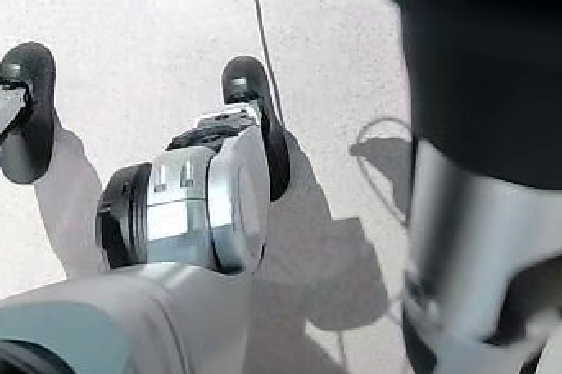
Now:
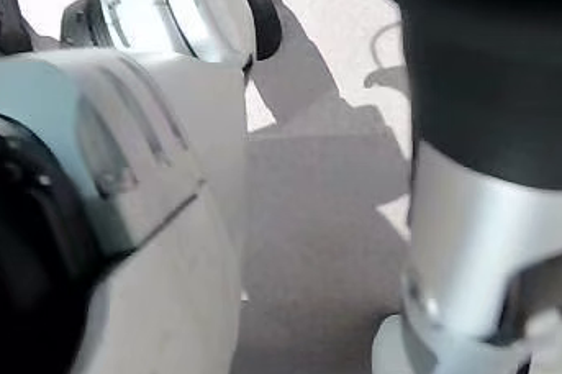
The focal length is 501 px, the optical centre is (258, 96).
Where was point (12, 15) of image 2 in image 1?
[45, 104]
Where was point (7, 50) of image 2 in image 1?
[31, 136]
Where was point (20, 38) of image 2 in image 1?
[46, 127]
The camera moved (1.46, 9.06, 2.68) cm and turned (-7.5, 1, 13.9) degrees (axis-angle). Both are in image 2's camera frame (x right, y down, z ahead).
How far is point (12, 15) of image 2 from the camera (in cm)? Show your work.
In image 1: (45, 104)
Lens distortion: small
With the camera's turn undone = (45, 104) rotated by (7.5, -1, -13.9) degrees = (35, 91)
Shift in y = 91 - 15 = 76 px
Pixels from centre = 91 - 96 = -5 px
Depth = (focal length × move down - pixels from centre × move ahead) / shift = (501 × 9.06 - (-5) × 2.68) / 76 = (4539.06 - (-13.4)) / 76 = 4552.46 / 76 = 59.9 cm
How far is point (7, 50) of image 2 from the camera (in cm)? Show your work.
In image 1: (31, 136)
Lens distortion: small
With the camera's turn undone = (31, 136) rotated by (7.5, -1, -13.9) degrees = (31, 125)
Shift in y = 125 - 50 = 75 px
Pixels from centre = 125 - 96 = 29 px
Depth = (focal length × move down - pixels from centre × move ahead) / shift = (501 × 9.06 - 29 × 2.68) / 75 = (4539.06 - 77.72) / 75 = 4461.34 / 75 = 59.5 cm
